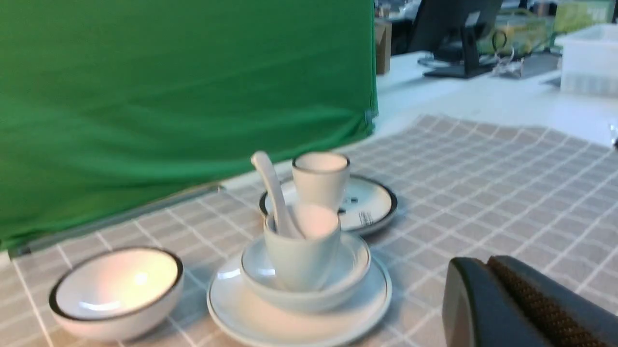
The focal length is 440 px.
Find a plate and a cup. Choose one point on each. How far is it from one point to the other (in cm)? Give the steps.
Plate: pixel (368, 210), depth ≈ 62.2 cm
Cup: pixel (303, 257), depth ≈ 39.3 cm
Offset in the image plane ≈ 9.2 cm
Depth offset = 62.2 − 39.3 = 22.9 cm
Distance = √(offset in the image plane² + depth offset²) = √(9.2² + 22.9²) = 24.7 cm
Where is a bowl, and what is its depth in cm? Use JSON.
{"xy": [114, 297], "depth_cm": 41.9}
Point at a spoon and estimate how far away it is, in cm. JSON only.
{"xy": [260, 160], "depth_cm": 40.2}
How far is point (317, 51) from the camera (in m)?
0.800
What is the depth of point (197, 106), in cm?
67.5
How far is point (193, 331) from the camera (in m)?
0.410
